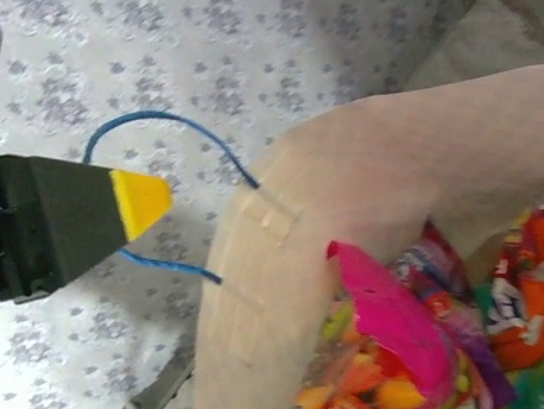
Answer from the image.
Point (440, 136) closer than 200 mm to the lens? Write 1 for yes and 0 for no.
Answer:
0
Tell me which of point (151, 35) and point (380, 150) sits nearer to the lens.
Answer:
Point (380, 150)
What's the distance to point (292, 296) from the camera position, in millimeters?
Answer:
Roughly 337 mm
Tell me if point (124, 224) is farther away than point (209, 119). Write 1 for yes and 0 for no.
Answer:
0
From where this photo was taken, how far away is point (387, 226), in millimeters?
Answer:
Roughly 386 mm
